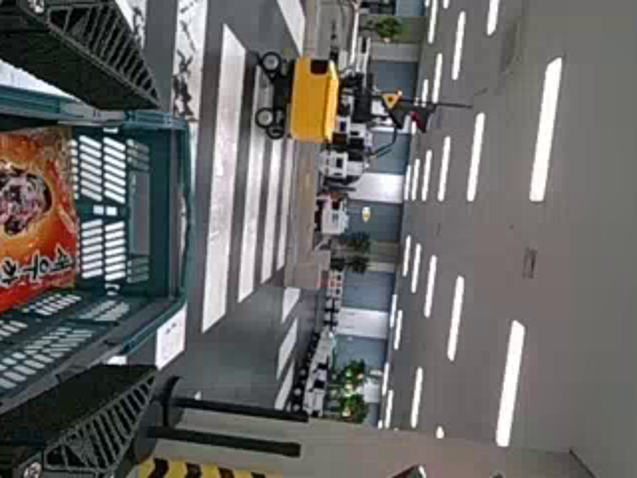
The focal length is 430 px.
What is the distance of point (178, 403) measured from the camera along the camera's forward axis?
2.773 m

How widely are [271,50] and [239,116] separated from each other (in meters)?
1.248

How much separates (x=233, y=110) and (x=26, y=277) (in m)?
3.259

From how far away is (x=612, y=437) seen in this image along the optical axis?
251.0 cm

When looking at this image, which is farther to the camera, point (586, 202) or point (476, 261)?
point (476, 261)

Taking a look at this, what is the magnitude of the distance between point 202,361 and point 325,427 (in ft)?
3.491

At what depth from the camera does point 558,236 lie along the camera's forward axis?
135.71 inches

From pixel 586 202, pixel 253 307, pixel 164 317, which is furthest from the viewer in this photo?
pixel 253 307

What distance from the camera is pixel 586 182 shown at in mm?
3122

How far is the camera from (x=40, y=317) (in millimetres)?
403

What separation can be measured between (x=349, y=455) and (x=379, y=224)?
38.834ft

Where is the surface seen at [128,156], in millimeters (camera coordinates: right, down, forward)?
(-197, -86, 447)

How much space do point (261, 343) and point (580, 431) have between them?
359.8cm

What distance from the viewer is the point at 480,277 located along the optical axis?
5429 mm

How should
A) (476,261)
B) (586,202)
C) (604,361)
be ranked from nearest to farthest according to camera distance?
(604,361) → (586,202) → (476,261)

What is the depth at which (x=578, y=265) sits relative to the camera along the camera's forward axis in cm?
309.7

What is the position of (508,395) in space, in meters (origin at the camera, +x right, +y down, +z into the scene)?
(1.788, 1.474, 4.031)

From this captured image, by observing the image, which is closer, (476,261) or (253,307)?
(253,307)

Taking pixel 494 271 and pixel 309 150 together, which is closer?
pixel 494 271

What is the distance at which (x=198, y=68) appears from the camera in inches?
104.69

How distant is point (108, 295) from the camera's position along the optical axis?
47.2 cm

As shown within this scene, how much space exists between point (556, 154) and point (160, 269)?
396.7cm

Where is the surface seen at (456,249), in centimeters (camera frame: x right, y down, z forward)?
(220.3, 17.5, 685.8)
